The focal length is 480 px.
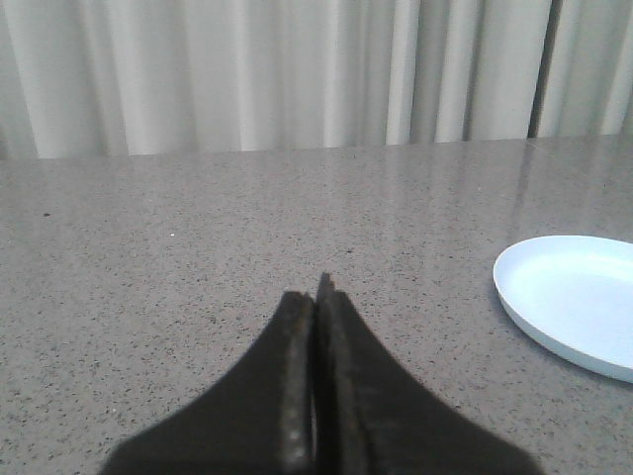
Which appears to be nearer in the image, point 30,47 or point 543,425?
point 543,425

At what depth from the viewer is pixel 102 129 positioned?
30.16 inches

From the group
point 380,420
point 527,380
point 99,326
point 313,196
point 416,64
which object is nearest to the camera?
point 380,420

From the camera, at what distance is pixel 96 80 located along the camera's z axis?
2.402 ft

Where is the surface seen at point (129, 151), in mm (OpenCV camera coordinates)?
(-297, -100, 769)

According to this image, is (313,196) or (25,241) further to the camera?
(313,196)

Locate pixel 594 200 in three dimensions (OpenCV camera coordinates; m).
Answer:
(0.336, -0.018, 0.591)

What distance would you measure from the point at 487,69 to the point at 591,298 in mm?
505

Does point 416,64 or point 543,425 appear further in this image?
point 416,64

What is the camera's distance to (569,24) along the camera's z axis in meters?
0.764

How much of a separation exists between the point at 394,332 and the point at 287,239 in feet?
0.575

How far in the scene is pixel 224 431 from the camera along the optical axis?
0.207ft

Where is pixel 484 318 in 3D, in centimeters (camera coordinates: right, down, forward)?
(13.2, 8.1, 38.7)

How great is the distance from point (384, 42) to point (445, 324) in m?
0.509

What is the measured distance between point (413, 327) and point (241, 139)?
0.492 m

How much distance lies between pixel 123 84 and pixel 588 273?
64.6 cm

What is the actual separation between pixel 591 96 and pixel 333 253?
61.6cm

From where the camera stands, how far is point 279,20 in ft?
2.378

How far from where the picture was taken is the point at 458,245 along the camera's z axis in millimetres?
492

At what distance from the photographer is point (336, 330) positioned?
97mm

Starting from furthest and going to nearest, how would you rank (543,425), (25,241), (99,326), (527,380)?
(25,241) → (99,326) → (527,380) → (543,425)

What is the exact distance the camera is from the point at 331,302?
4.34 inches

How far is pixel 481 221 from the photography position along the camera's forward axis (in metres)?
0.543
